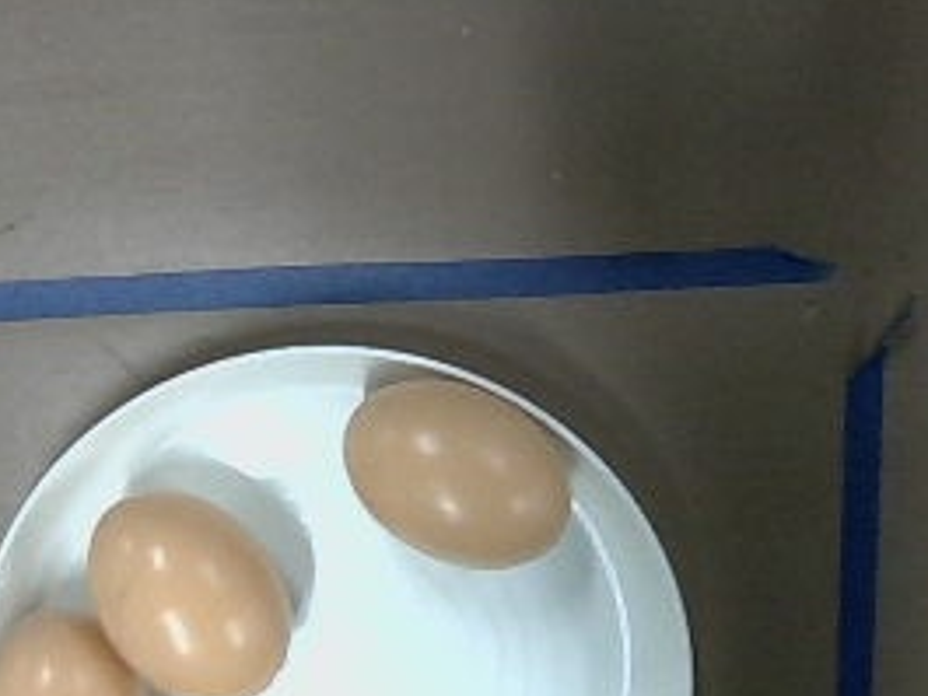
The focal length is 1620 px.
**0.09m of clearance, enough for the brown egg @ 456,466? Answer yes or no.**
Yes.

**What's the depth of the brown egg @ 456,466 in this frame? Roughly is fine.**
0.38m.

